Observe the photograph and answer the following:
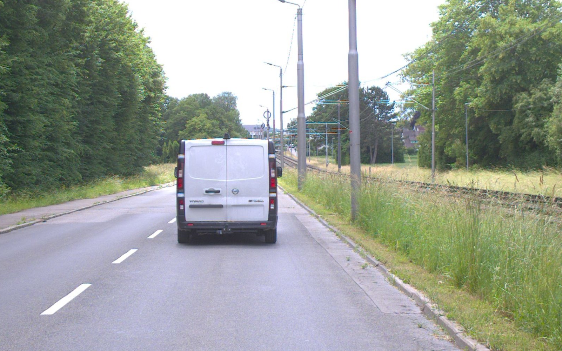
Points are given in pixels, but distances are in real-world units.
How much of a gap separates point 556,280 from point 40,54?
4038 cm

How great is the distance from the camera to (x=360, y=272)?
16.6 m

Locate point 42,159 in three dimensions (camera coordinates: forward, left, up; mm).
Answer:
(53387, 10619, 717)

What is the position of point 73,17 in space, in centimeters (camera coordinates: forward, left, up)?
(5413, 937, 708)

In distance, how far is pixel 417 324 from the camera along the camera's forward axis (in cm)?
1146

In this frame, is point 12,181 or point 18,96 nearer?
point 12,181

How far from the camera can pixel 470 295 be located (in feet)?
42.3

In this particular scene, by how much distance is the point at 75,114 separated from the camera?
63.0 metres

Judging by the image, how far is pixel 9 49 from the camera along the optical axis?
149ft

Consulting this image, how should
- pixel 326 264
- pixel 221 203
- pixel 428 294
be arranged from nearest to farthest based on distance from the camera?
pixel 428 294 → pixel 326 264 → pixel 221 203

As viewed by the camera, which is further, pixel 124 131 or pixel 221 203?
pixel 124 131

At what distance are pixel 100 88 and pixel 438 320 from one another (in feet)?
184

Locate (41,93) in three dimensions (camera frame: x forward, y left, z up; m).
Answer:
(49.41, 9.86, 3.39)

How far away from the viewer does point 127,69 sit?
76.9 m

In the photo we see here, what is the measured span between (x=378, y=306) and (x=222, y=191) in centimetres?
842

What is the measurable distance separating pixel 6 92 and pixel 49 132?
9340 millimetres

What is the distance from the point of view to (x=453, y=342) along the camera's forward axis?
10415 millimetres

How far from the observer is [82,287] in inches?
561

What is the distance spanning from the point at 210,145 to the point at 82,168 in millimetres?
47490

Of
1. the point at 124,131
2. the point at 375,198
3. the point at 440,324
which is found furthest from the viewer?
the point at 124,131

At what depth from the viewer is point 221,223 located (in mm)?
20929

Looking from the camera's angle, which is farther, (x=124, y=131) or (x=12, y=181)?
(x=124, y=131)

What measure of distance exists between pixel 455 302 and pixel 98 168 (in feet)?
197
